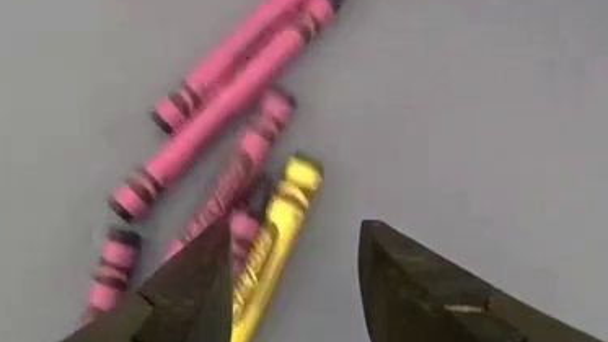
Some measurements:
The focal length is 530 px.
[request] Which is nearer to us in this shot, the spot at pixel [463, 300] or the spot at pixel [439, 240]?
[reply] The spot at pixel [463, 300].
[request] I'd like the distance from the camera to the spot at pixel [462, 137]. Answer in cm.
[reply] About 15.1 cm.
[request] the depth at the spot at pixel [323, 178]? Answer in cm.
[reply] About 14.6 cm.
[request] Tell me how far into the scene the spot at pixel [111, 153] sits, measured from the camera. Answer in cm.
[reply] About 14.1 cm.
